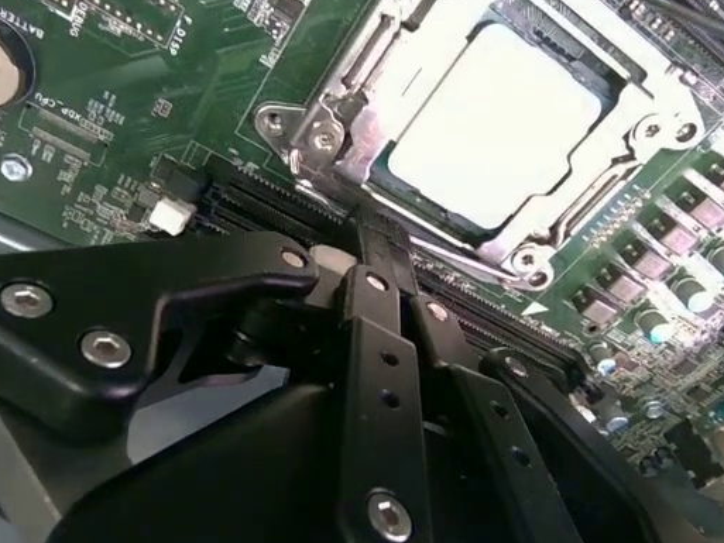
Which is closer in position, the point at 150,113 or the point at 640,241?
the point at 150,113

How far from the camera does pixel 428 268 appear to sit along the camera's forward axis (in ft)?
0.571

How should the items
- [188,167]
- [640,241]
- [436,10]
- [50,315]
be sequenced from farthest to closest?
1. [640,241]
2. [188,167]
3. [436,10]
4. [50,315]

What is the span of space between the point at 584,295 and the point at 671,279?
2.9 cm

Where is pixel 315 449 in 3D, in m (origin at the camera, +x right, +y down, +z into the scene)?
(-0.007, 0.025, 0.078)

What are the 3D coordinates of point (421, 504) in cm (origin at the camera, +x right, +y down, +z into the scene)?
(0.7, 2.9, 6.9)

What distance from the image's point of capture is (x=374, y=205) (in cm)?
15.7

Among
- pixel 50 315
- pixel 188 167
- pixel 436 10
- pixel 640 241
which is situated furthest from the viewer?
pixel 640 241

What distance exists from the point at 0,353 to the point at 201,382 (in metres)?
0.046

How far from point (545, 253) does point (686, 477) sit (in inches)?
5.01

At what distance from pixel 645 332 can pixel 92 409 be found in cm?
17.7

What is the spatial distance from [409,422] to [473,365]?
0.038m

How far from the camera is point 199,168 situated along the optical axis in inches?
5.47

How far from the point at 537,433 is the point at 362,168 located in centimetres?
7.6

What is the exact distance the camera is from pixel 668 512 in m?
0.098

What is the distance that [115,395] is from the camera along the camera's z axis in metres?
0.067

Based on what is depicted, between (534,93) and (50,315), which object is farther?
(534,93)

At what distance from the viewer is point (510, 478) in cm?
8.0

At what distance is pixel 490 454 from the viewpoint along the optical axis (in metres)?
0.085

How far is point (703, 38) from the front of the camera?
141mm

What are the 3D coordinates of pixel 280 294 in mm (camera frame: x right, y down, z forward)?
(-16, 4, 108)

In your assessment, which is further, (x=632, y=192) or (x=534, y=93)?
(x=632, y=192)

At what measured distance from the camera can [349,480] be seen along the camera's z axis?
0.067m
